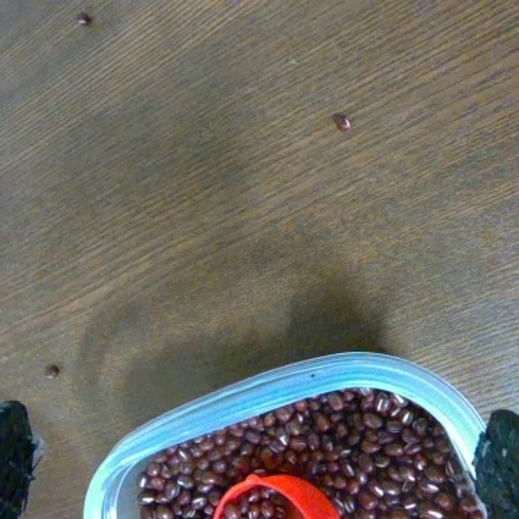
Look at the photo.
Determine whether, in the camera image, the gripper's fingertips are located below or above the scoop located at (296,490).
Above.
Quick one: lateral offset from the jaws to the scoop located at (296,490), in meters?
0.014 meters to the right.
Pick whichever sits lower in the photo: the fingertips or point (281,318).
The fingertips.
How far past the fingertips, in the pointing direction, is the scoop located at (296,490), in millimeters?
~61 millimeters.
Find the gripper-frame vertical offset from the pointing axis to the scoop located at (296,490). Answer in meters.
0.093 meters down.
